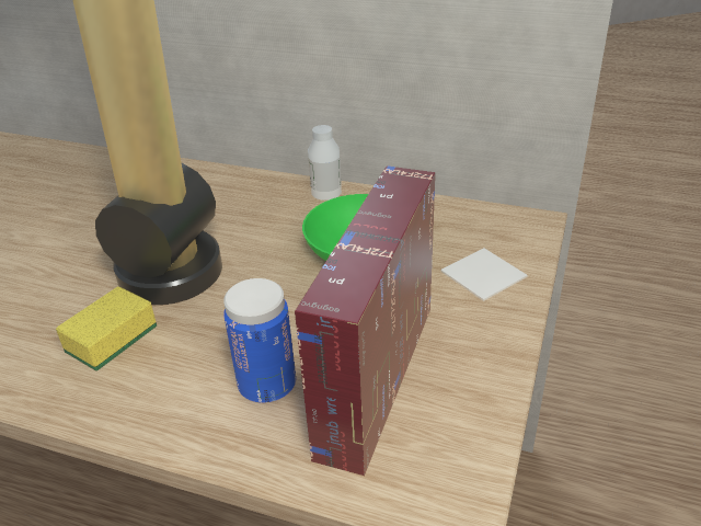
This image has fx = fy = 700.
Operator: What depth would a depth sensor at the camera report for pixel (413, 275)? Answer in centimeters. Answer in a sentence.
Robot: The depth is 75.5 centimeters.
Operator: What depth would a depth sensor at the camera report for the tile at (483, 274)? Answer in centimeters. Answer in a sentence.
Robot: The depth is 94.3 centimeters.
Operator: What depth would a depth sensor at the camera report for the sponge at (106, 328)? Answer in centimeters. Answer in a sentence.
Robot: The depth is 82.8 centimeters.
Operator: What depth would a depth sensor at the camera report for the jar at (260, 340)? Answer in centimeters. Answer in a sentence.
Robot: The depth is 71.6 centimeters.
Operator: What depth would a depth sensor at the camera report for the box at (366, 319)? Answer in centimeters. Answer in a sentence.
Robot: The depth is 59.9 centimeters.
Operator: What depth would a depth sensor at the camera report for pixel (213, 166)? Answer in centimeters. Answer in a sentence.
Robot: The depth is 122.7 centimeters.
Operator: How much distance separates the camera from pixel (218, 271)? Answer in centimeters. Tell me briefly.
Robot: 95.7 centimeters or so.
